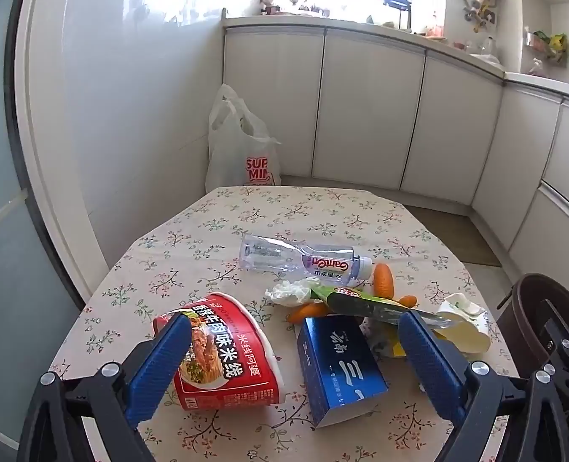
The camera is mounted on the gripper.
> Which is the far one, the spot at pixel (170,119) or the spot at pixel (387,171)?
spot at pixel (387,171)
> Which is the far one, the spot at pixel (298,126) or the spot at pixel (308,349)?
spot at pixel (298,126)
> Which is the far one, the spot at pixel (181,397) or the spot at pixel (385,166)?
spot at pixel (385,166)
